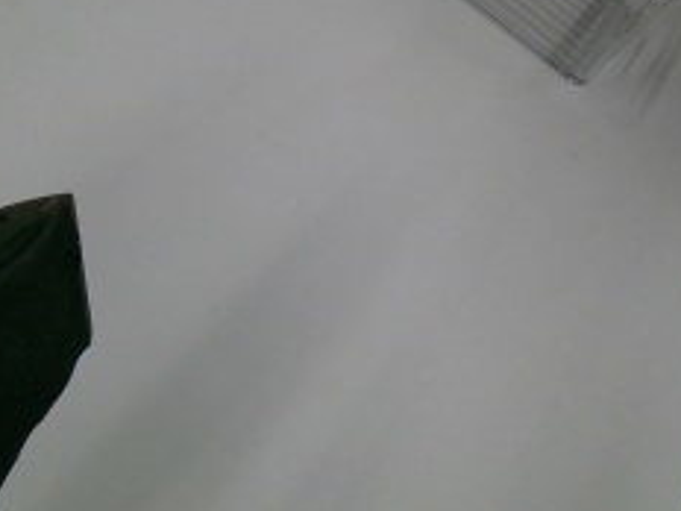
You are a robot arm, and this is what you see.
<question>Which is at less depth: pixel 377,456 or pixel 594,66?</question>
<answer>pixel 377,456</answer>
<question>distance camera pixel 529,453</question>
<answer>approx. 25.0 cm</answer>
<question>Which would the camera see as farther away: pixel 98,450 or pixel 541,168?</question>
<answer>pixel 541,168</answer>
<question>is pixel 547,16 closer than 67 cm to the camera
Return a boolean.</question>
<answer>true</answer>
